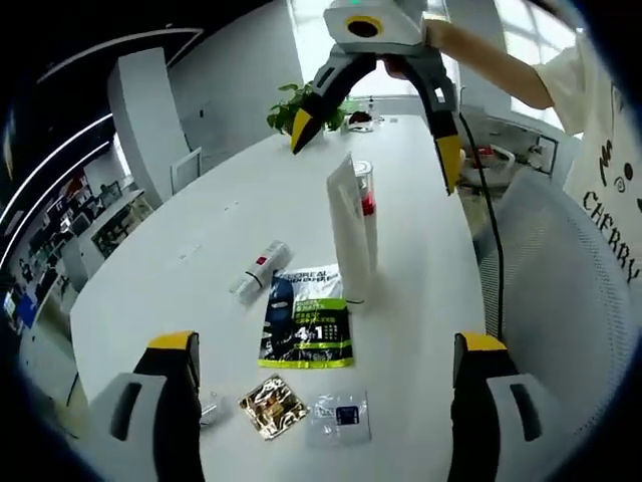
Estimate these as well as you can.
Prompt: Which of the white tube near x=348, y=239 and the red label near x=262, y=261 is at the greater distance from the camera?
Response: Probably the red label.

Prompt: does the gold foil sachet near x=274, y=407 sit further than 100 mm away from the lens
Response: yes

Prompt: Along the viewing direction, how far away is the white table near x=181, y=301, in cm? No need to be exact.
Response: It's about 32 cm away.

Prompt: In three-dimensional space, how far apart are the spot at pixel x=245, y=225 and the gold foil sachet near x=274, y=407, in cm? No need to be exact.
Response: About 40 cm, straight-line.

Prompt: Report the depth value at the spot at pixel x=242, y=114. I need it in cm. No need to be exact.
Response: Estimated at 239 cm.

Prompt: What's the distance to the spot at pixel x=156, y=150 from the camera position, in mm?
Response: Around 1836 mm.

